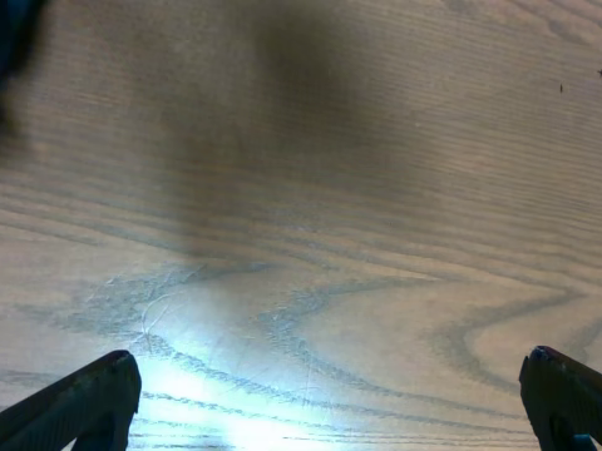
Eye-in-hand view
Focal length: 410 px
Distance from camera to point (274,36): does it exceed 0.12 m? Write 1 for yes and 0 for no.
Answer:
1
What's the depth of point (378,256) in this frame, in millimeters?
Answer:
Roughly 251 mm.
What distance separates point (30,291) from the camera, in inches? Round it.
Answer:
Roughly 9 in.
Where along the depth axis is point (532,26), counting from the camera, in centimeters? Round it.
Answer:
Roughly 27 cm.
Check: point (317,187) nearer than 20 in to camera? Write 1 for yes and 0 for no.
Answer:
1
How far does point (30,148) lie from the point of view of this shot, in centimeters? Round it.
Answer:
Roughly 22 cm.
